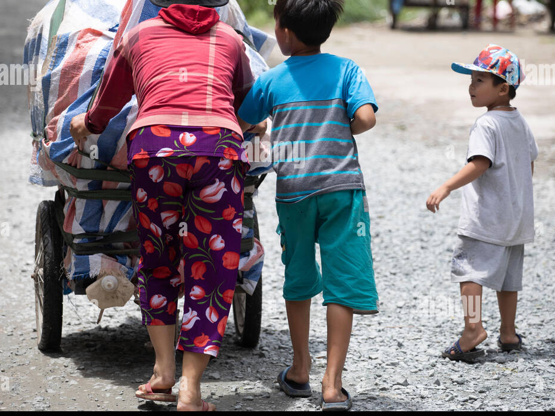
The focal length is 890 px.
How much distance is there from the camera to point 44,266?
152 inches

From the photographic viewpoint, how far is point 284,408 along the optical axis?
3.46 m

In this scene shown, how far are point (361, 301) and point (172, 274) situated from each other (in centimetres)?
71

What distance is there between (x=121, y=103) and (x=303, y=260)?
0.91m

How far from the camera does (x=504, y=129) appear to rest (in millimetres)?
3854

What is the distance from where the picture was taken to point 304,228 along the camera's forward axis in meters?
3.33

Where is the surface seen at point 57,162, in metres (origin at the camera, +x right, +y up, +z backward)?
(-0.91, 0.19, -3.64)

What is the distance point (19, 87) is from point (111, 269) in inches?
297

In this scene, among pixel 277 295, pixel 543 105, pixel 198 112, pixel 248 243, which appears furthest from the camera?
pixel 543 105

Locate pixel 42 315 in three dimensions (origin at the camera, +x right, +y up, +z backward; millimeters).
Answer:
(-1045, -477, -3949)

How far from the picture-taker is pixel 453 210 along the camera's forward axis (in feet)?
20.9

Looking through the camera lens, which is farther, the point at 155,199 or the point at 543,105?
the point at 543,105

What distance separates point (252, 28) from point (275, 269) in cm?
173

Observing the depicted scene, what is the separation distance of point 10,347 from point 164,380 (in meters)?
1.13

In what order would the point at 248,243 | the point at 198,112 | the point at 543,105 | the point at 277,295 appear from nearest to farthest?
1. the point at 198,112
2. the point at 248,243
3. the point at 277,295
4. the point at 543,105

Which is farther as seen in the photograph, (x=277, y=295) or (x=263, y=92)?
(x=277, y=295)

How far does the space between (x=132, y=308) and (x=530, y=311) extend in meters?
2.09

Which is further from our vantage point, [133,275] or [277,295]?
[277,295]

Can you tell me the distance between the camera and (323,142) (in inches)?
128

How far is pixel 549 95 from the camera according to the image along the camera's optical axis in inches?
403

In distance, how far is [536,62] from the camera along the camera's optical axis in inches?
484

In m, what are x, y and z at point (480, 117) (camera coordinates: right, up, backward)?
(0.90, 0.40, -3.94)
